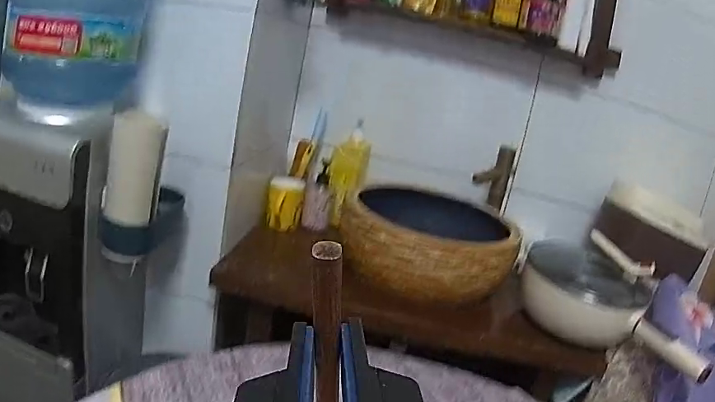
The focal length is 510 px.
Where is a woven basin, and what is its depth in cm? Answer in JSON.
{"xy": [422, 245], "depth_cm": 87.4}
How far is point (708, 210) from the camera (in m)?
1.136
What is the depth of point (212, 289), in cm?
102.1
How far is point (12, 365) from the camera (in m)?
0.813
